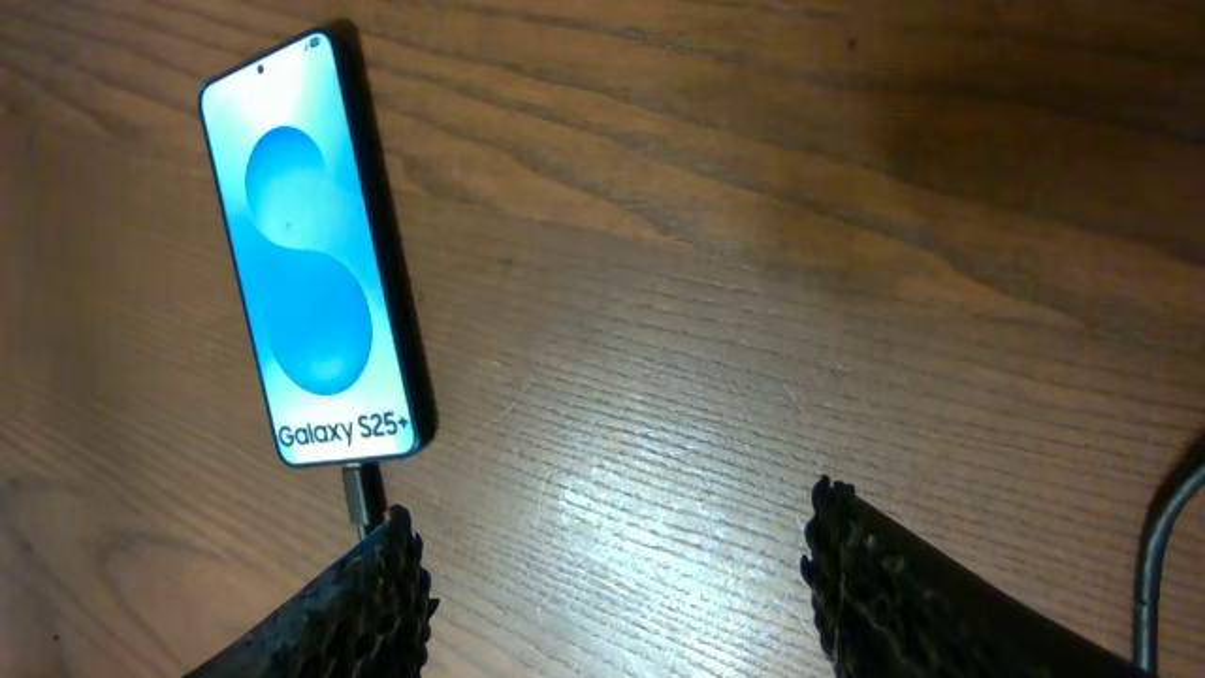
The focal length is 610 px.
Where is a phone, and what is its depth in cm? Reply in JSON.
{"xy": [287, 119], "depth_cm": 22.0}
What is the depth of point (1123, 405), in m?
0.15
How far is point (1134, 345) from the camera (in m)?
0.15
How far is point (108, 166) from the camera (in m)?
0.27
